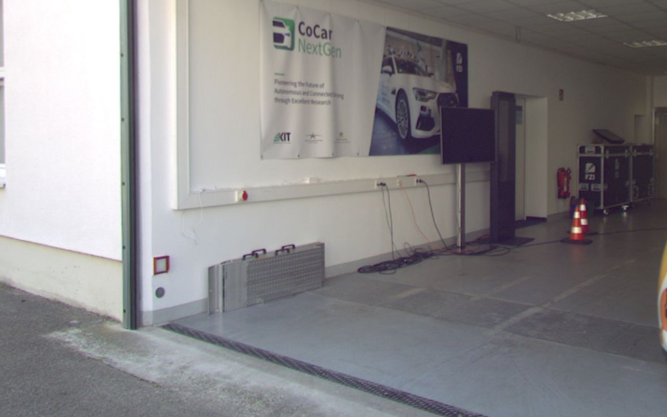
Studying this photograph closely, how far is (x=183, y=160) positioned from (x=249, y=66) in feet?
3.78

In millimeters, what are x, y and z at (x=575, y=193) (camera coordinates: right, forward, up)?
(4486, 12139, 286)

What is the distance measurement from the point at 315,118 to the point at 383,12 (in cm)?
176

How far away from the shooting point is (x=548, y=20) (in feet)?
27.4

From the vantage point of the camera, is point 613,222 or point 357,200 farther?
point 613,222

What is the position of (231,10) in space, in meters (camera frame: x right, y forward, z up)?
(-0.91, 5.75, 1.72)

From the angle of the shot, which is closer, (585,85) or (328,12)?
(328,12)

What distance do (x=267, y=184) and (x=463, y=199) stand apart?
131 inches

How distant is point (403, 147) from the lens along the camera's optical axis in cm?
782

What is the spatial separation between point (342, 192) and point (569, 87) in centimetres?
672

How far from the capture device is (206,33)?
555 centimetres

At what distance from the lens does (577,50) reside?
10.9 metres

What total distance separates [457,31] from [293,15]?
3.21 metres

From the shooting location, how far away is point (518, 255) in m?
8.58

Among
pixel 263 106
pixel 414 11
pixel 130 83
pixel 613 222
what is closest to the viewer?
pixel 130 83

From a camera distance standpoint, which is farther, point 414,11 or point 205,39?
point 414,11

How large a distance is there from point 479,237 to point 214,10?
5378 mm

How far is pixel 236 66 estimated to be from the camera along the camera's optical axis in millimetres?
5813

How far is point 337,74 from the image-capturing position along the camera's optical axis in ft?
22.5

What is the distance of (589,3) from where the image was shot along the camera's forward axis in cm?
730

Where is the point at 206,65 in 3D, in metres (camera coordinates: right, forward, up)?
(-1.09, 5.55, 1.19)

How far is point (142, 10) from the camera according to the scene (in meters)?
5.10

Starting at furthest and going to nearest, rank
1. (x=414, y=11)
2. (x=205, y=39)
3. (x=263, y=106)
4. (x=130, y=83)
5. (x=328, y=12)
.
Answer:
(x=414, y=11) > (x=328, y=12) > (x=263, y=106) > (x=205, y=39) > (x=130, y=83)
